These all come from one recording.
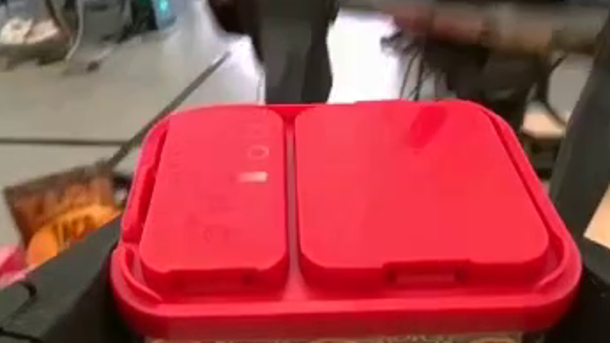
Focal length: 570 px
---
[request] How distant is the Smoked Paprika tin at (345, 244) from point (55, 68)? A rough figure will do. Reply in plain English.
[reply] Measured point to point, point (55, 68) and the Smoked Paprika tin at (345, 244) are 454 cm apart.
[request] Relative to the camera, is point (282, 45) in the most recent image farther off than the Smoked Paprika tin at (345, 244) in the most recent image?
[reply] Yep.
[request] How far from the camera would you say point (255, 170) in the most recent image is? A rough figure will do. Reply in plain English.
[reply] From where the picture was taken, point (255, 170) in the most recent image is about 9 cm away.
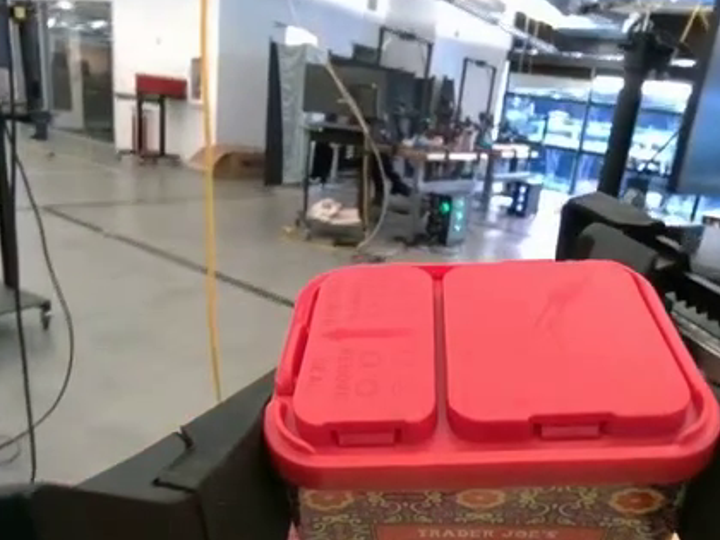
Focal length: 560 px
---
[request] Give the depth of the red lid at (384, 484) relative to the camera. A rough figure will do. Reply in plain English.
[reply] The camera sees the red lid at (384, 484) at a depth of 8 cm.
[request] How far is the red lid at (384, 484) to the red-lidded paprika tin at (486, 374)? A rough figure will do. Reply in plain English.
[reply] The vector from the red lid at (384, 484) to the red-lidded paprika tin at (486, 374) has a length of 2 cm.
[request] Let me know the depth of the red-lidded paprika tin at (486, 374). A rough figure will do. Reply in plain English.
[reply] From the viewpoint of this photo, the red-lidded paprika tin at (486, 374) is 8 cm away.
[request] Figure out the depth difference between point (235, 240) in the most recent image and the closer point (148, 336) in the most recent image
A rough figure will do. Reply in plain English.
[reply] The range offset of point (235, 240) in the most recent image beyond point (148, 336) in the most recent image is 179 cm.
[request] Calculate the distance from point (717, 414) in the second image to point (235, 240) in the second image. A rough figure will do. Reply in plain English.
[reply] distance from point (717, 414) in the second image to point (235, 240) in the second image is roughly 453 cm
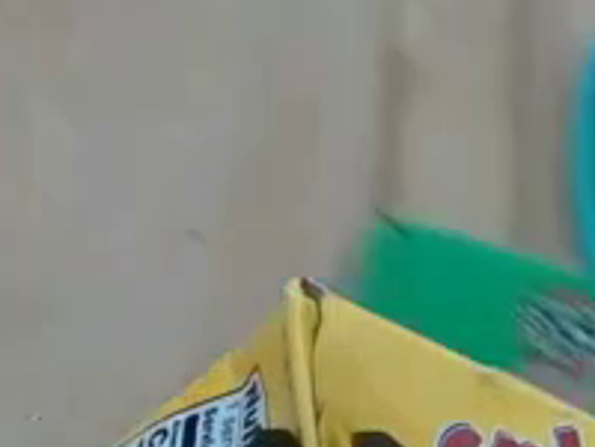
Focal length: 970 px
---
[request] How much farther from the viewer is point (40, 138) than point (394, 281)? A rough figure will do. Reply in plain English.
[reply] Depth-wise, point (40, 138) exceeds point (394, 281) by 14 cm.
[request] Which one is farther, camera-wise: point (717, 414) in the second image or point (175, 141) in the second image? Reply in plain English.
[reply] Between point (717, 414) in the second image and point (175, 141) in the second image, the object deeper in the scene is point (175, 141) in the second image.
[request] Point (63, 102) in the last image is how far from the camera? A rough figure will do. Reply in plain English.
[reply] The range from the camera to point (63, 102) in the last image is 31 cm.
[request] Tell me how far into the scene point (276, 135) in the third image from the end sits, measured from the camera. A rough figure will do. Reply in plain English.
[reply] Point (276, 135) in the third image from the end lies at roughly 10 cm from the camera.
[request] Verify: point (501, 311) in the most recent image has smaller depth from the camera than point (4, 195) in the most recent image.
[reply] Yep.
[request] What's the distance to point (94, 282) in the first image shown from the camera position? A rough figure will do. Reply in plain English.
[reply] From the lens, point (94, 282) in the first image shown is about 8 cm away.
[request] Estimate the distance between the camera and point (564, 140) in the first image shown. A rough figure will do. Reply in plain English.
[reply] The photo places point (564, 140) in the first image shown at a depth of 15 cm.
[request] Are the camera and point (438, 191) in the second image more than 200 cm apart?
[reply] Yep.
